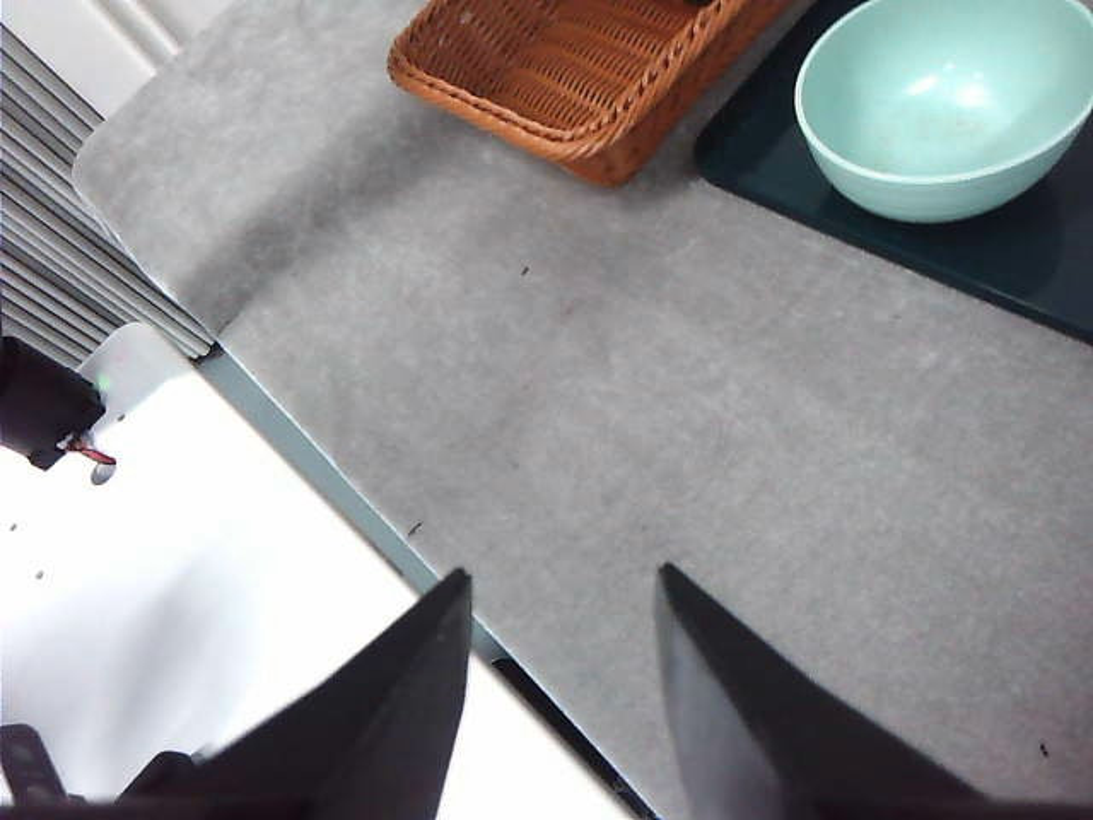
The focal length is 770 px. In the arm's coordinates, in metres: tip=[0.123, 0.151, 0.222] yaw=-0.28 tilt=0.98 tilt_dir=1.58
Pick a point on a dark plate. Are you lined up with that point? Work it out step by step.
Dark plate: pixel (1010, 257)
Going straight down, the gripper lands at: (769, 758)
Gap right in the picture ≈ 0.130 m
Gap up in the picture ≈ 0.195 m
Picture right, in the arm's axes = (cos(yaw), sin(yaw)) = (cos(-0.28), sin(-0.28)) = (0.961, -0.276)
Picture up, in the arm's axes = (-sin(yaw), cos(yaw)) = (0.276, 0.961)
Move = gap right × picture right + gap up × picture up = 0.130 × (0.961, -0.276) + 0.195 × (0.276, 0.961) = (0.179, 0.152) m
Goal = tip + move = (0.123, 0.151) + (0.179, 0.152) = (0.302, 0.303) m
Length of the move = √(0.179² + 0.152²) = 0.235 m
Lined up (within 0.02 m)? 0.235 ≥ 0.02, so no
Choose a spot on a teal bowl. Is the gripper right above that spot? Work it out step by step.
Teal bowl: pixel (946, 105)
Going straight down, the gripper lands at: (769, 758)
Gap right in the picture ≈ 0.125 m
Gap up in the picture ≈ 0.286 m
Picture right, in the arm's axes = (cos(yaw), sin(yaw)) = (cos(-0.28), sin(-0.28)) = (0.961, -0.276)
Picture up, in the arm's axes = (-sin(yaw), cos(yaw)) = (0.276, 0.961)
Move = gap right × picture right + gap up × picture up = 0.125 × (0.961, -0.276) + 0.286 × (0.276, 0.961) = (0.199, 0.240) m
Goal = tip + move = (0.123, 0.151) + (0.199, 0.240) = (0.322, 0.391) m
Length of the move = √(0.199² + 0.240²) = 0.312 m
Lined up (within 0.02 m)? 0.312 ≥ 0.02, so no
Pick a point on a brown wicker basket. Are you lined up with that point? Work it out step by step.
Brown wicker basket: pixel (571, 69)
Going straight down, the gripper lands at: (769, 758)
Gap right in the picture ≈ -0.067 m
Gap up in the picture ≈ 0.401 m
Picture right, in the arm's axes = (cos(yaw), sin(yaw)) = (cos(-0.28), sin(-0.28)) = (0.961, -0.276)
Picture up, in the arm's axes = (-sin(yaw), cos(yaw)) = (0.276, 0.961)
Move = gap right × picture right + gap up × picture up = -0.067 × (0.961, -0.276) + 0.401 × (0.276, 0.961) = (0.046, 0.404) m
Goal = tip + move = (0.123, 0.151) + (0.046, 0.404) = (0.169, 0.555) m
Length of the move = √(0.046² + 0.404²) = 0.407 m
Lined up (within 0.02 m)? 0.407 ≥ 0.02, so no
